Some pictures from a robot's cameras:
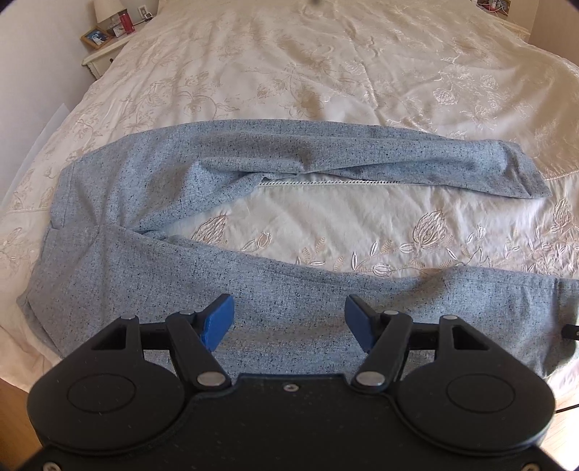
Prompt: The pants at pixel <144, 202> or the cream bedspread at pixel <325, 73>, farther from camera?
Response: the cream bedspread

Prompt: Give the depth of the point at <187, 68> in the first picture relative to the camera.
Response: 545 millimetres

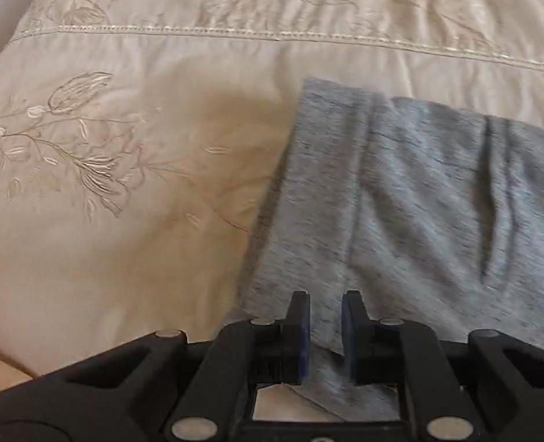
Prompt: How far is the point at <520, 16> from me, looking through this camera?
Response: 261 millimetres

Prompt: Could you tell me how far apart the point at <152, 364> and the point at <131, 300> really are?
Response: 176 millimetres

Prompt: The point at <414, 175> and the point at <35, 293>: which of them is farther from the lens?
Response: the point at <35, 293>

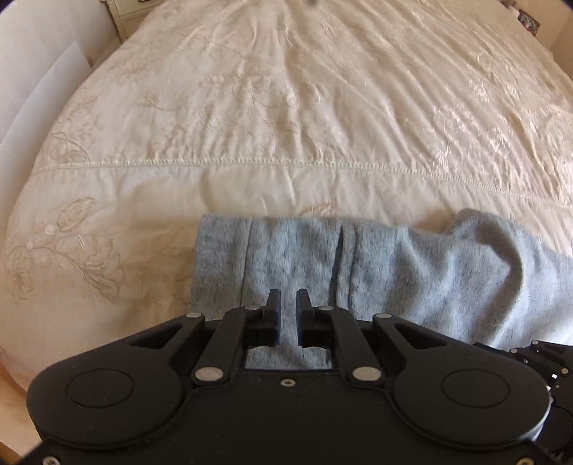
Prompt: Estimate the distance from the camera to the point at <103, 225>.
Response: 227 millimetres

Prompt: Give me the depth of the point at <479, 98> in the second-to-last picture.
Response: 250 millimetres

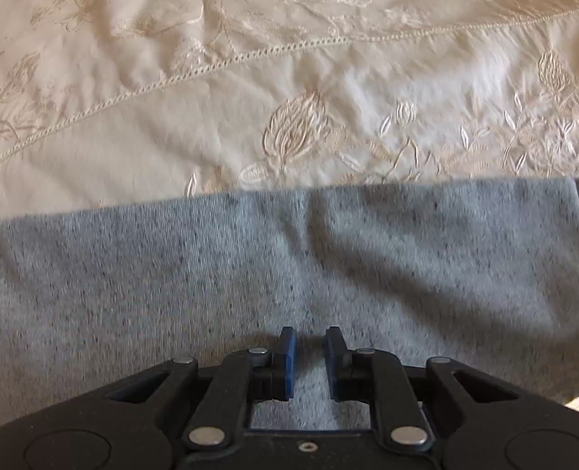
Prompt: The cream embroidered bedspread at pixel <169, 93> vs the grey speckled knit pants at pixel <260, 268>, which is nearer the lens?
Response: the grey speckled knit pants

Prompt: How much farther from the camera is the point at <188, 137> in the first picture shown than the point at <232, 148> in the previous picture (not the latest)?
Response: 126 millimetres

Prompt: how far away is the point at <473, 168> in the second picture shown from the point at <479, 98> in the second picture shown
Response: 79 millimetres

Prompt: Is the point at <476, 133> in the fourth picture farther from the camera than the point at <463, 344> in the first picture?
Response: yes

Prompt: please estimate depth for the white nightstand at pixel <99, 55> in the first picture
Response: 1082 millimetres

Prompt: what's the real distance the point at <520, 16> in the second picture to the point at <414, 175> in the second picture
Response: 186 millimetres

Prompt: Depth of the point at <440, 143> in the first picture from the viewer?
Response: 319 millimetres

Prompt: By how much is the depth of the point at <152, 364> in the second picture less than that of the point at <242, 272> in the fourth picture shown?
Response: 89 millimetres

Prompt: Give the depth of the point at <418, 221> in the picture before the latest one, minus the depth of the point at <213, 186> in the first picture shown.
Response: -83 millimetres

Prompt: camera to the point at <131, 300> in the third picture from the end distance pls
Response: 248 millimetres

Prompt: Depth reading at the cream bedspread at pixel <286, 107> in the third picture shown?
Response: 289 millimetres

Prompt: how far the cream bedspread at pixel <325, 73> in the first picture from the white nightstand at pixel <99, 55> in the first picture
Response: 1652 millimetres

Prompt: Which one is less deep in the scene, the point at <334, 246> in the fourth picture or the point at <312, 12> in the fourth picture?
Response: the point at <334, 246> in the fourth picture

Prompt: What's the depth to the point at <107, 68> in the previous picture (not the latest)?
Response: 309 millimetres

